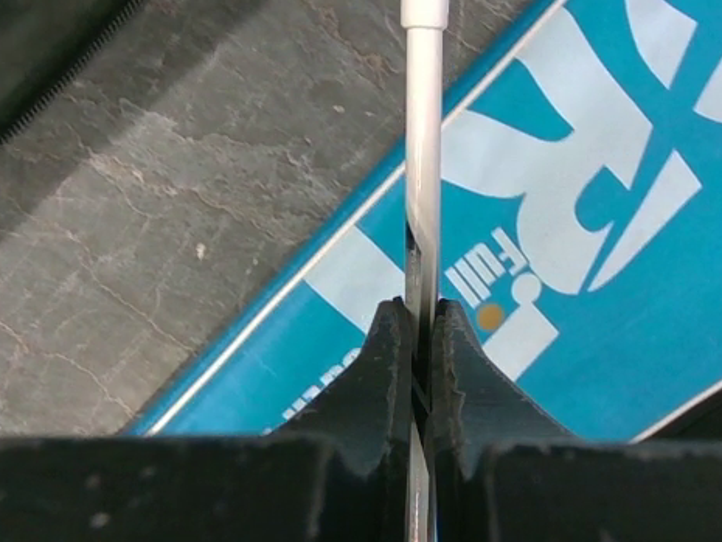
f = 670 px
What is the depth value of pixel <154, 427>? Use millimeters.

The depth is 260 millimeters.

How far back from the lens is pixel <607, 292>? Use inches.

That's 10.9 inches.

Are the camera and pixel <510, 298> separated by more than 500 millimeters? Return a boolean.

false

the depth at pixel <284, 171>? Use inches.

Roughly 10.2 inches.

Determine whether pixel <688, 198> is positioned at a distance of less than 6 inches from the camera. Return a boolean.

false

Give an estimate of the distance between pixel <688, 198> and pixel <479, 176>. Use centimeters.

Best guess: 9.5 centimeters.

